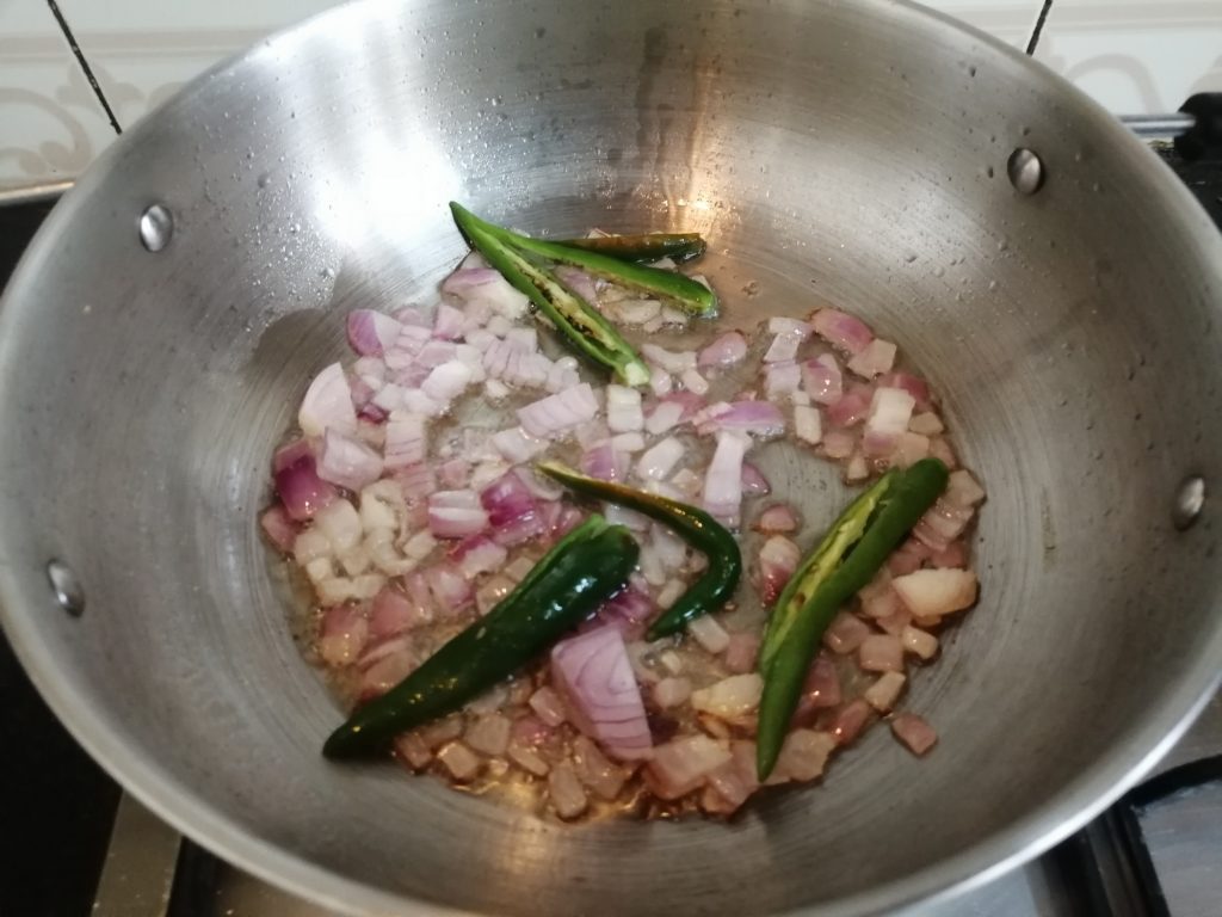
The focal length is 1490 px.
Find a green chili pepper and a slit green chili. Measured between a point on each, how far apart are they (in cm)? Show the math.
Green chili pepper: at (499, 638), depth ~ 32.0 cm
Slit green chili: at (833, 591), depth ~ 33.3 cm
Difference in the image plane ~ 7.4 cm
Depth difference = 33.3 - 32.0 = 1.3 cm
Total distance = sqrt(difference in the image plane**2 + depth difference**2) = sqrt(7.4**2 + 1.3**2) = 7.5 cm
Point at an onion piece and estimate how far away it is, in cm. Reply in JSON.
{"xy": [604, 691], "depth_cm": 31.9}
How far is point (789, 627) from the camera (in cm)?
32.9
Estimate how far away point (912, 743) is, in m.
0.32
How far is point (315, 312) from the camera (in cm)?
38.5
